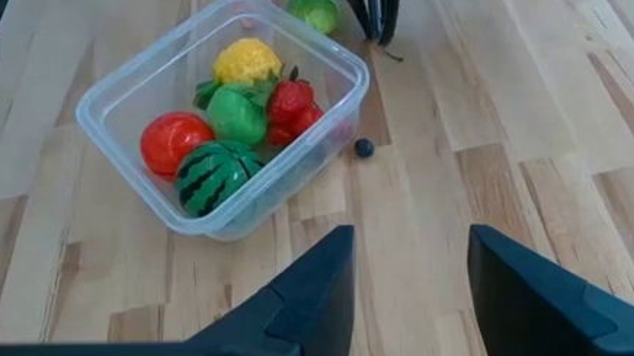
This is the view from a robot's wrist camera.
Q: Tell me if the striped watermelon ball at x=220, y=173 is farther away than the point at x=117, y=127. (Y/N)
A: N
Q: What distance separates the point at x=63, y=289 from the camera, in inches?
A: 14.8 inches
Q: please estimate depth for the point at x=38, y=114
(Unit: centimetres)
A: 48.8 centimetres
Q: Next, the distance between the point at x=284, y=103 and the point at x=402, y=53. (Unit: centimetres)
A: 13.5 centimetres
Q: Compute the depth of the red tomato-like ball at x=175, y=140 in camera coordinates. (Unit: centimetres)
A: 36.4 centimetres
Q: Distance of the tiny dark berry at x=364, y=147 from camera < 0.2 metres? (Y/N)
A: N
